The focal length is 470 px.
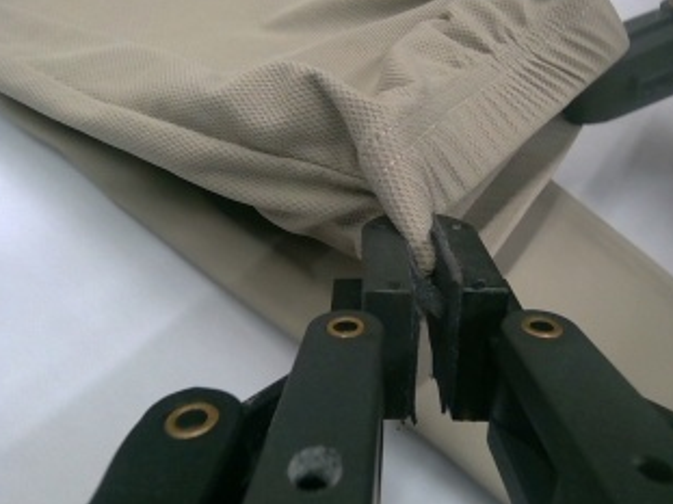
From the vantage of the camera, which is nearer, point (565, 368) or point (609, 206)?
point (565, 368)

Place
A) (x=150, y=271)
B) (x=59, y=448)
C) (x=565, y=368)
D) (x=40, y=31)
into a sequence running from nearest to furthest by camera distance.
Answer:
(x=565, y=368)
(x=59, y=448)
(x=150, y=271)
(x=40, y=31)

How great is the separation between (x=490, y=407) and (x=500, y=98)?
0.087 meters

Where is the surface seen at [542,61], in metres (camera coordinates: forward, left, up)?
(0.136, -0.062, 0.057)

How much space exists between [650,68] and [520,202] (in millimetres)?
63

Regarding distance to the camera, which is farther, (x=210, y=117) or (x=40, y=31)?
(x=40, y=31)

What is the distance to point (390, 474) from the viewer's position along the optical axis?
0.127 metres

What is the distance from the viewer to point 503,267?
0.567 ft

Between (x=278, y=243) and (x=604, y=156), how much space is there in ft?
0.559

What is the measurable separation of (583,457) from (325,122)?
8.8cm

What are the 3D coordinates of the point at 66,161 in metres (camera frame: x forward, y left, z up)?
(0.165, 0.092, 0.031)

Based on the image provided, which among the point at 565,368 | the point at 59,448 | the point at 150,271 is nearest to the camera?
the point at 565,368

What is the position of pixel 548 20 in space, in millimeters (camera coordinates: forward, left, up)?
(138, -65, 71)

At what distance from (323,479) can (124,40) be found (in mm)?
201

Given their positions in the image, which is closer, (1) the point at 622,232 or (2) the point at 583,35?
(2) the point at 583,35

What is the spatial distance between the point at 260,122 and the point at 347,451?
8.5 centimetres

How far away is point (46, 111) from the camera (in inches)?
6.15

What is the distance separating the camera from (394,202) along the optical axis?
0.100m

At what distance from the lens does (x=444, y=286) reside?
8.7 centimetres

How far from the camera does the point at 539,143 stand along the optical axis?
175 mm

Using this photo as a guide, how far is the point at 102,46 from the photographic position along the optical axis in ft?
0.567

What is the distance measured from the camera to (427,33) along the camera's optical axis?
144mm

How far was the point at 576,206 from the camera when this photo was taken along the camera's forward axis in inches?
7.83
